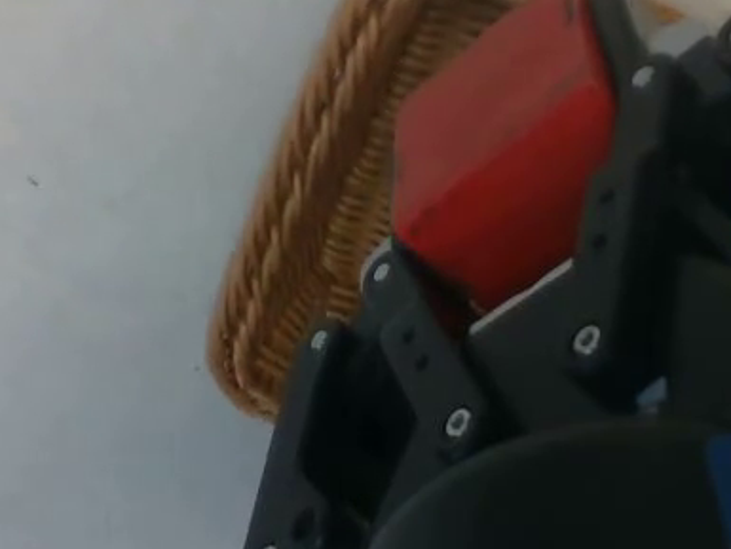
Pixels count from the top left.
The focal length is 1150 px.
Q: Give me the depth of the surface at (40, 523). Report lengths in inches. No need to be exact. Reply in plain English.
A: Along the camera's viewing axis, the surface at (40, 523) is 22 in out.
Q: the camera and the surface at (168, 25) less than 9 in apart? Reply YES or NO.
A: NO
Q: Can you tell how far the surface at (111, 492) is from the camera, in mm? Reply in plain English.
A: Measured from the camera, the surface at (111, 492) is 541 mm away.
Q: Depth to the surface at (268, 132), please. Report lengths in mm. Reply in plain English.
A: From where the picture was taken, the surface at (268, 132) is about 410 mm away.
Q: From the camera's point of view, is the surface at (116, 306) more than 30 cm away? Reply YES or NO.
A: YES
